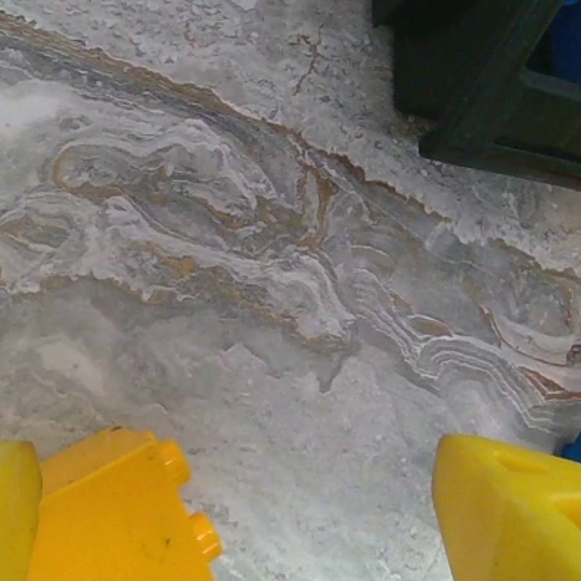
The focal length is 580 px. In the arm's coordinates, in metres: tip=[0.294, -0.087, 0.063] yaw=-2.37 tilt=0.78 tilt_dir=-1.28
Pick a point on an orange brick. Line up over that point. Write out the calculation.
Orange brick: at (115, 525)
Going straight down, the gripper lands at: (187, 455)
Offset right in the picture: about -0.015 m
Offset up in the picture: about -0.011 m
Picture right, in the arm's axes = (cos(yaw), sin(yaw)) = (cos(-2.37), sin(-2.37)) = (-0.717, -0.697)
Picture up, in the arm's axes = (-sin(yaw), cos(yaw)) = (0.697, -0.717)
Move = offset right * picture right + offset up * picture up = -0.015 * (-0.717, -0.697) + (-0.011) * (0.697, -0.717) = (0.003, 0.018) m
Target = tip + move = (0.294, -0.087) + (0.003, 0.018) = (0.297, -0.069) m
Length of the move = sqrt(0.003^2 + 0.018^2) = 0.018 m
Already lined up (within 0.02 m)? 0.018 < 0.02, so yes
